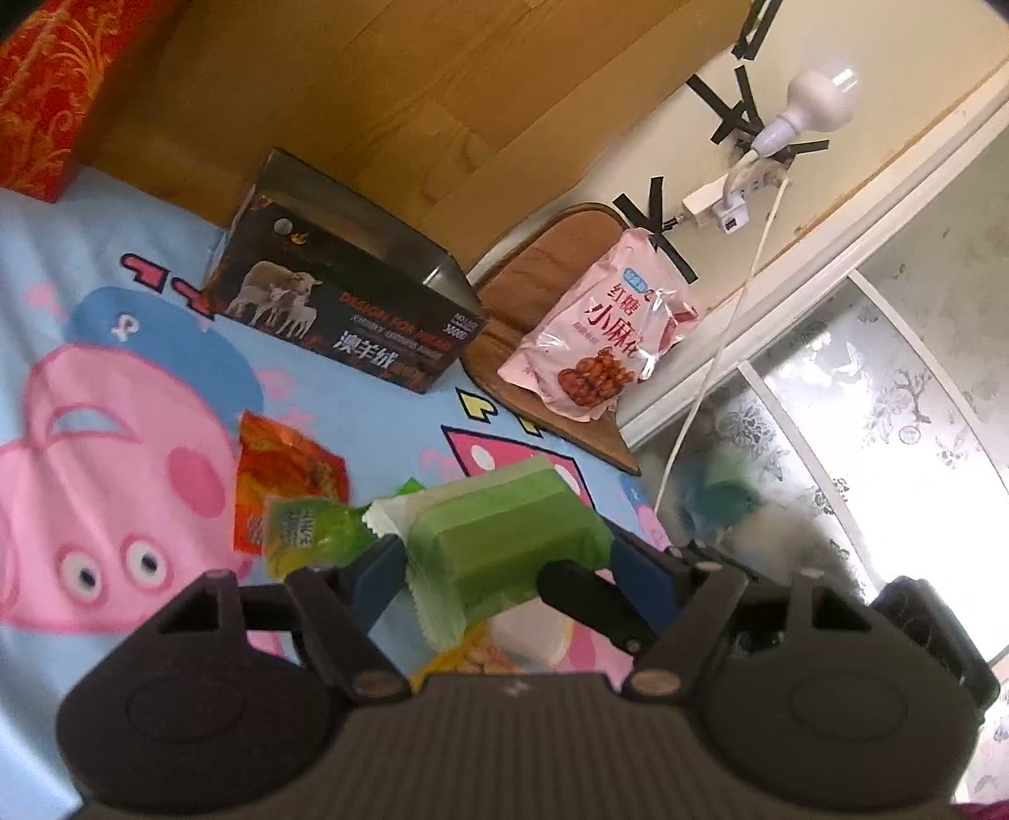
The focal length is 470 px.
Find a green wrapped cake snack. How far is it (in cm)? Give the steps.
Pixel: (505, 543)
Opposite edges: (463, 479), (526, 602)
Size in pixels = sqrt((526 - 463)**2 + (602 - 479)**2) = 138 px
Actual size ~ 4.6 cm
Distance = focal length * actual size / size in pixels = 470 * 4.6 / 138 = 15.7 cm
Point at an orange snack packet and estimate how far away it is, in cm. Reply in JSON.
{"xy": [284, 474], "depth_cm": 20.5}
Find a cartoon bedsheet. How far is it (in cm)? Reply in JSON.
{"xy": [127, 442], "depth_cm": 14.9}
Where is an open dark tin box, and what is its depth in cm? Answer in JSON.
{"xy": [354, 303], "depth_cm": 28.3}
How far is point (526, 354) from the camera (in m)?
0.526
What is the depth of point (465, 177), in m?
0.392
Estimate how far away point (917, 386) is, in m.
0.518
